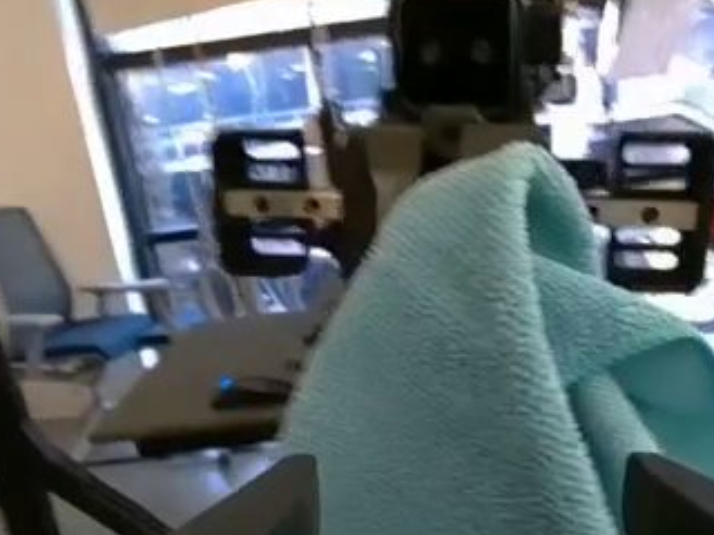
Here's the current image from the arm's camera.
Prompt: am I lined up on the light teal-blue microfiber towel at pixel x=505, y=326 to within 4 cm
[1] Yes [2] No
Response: [1] Yes

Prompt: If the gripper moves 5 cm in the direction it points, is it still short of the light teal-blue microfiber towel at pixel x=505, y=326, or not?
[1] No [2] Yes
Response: [1] No

